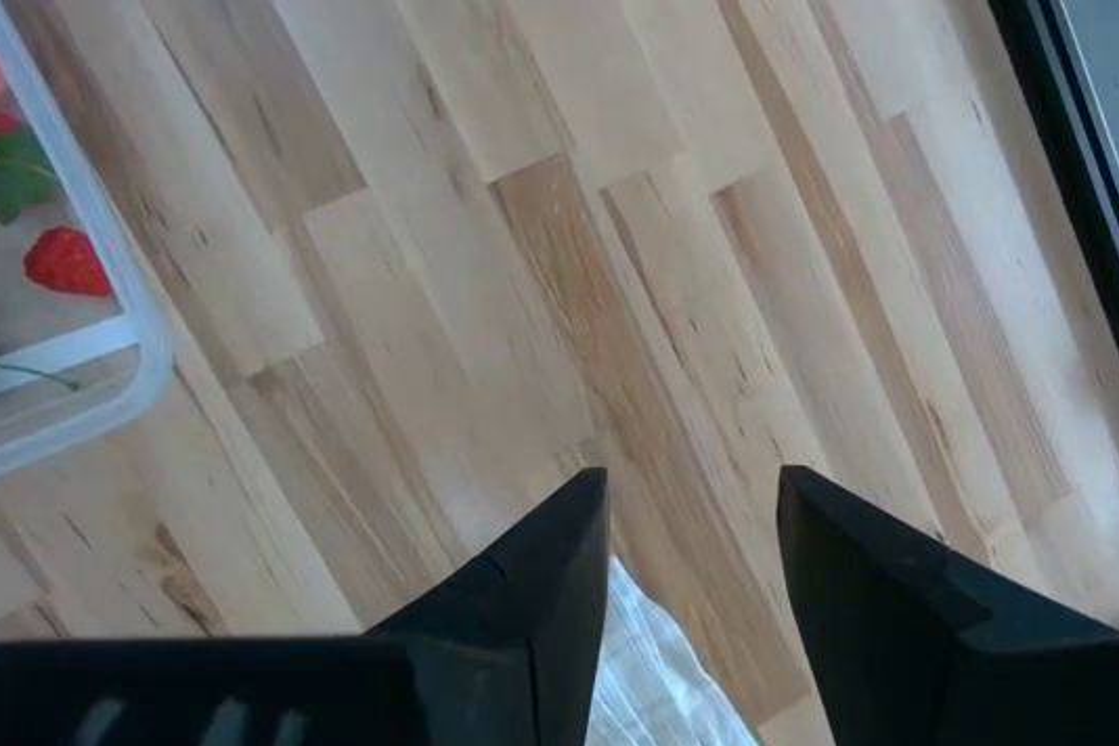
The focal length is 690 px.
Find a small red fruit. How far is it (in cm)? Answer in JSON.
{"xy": [63, 265], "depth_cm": 24.3}
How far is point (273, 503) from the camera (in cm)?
28.0
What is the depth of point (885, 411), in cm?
34.7
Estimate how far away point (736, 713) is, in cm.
33.1
